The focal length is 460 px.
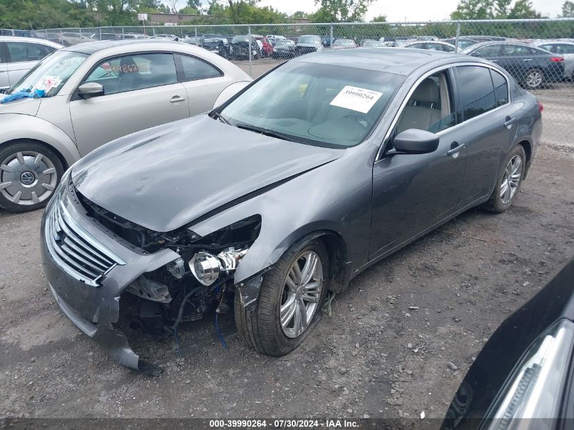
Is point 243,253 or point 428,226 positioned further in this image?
point 428,226

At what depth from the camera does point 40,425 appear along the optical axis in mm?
2366

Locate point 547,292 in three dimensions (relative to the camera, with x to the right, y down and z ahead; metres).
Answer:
(0.97, 0.29, 1.73)

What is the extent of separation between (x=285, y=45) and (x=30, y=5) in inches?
1856

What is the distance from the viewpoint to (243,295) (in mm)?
2475

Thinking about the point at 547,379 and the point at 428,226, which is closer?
the point at 547,379

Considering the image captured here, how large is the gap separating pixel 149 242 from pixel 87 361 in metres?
0.93

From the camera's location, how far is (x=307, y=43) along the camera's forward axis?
11.3 m

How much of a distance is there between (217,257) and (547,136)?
8115 millimetres

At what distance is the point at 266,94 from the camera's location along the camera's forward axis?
398 cm

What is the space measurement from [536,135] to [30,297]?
5.14 m

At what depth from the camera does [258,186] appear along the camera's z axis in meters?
2.70

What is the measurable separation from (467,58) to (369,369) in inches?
118

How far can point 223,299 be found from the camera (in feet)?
9.25

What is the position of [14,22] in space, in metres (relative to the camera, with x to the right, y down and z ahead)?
(-25.94, -18.39, 44.11)

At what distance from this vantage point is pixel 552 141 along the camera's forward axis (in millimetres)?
8278

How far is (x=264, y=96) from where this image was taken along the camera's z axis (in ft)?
13.0

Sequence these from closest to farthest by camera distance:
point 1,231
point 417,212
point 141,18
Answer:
point 417,212 → point 1,231 → point 141,18

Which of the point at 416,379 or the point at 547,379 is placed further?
the point at 416,379

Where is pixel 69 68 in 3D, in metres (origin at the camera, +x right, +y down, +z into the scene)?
(-2.54, -1.72, 5.41)

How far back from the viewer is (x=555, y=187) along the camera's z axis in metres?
6.01

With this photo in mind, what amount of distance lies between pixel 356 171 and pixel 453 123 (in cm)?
134

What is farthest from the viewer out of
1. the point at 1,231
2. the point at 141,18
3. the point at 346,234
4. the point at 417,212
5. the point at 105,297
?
the point at 141,18
